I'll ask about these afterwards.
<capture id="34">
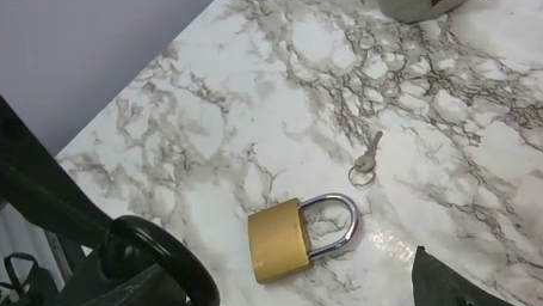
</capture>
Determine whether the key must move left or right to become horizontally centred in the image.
left
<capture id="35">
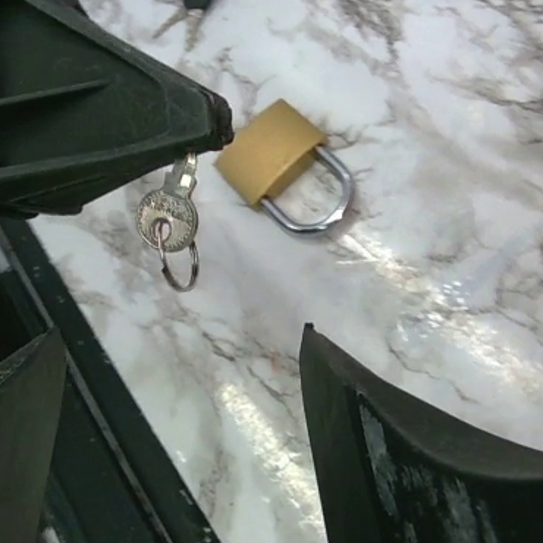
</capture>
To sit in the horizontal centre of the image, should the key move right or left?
right
